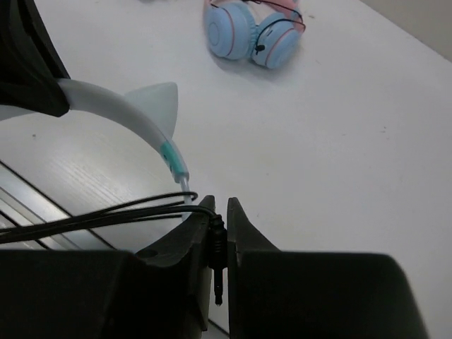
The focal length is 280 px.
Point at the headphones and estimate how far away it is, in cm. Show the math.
Pixel: (236, 38)
Opposite edges: (206, 34), (301, 34)
Span in pixels = 301 - 206 = 95 px
Physical span ≈ 15.0 cm
Distance from the camera = focal length × physical span / span in pixels = 280 × 15.0 / 95 = 44.2 cm
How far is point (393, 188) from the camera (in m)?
0.440
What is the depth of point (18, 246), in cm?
29.6
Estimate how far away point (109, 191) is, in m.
0.342
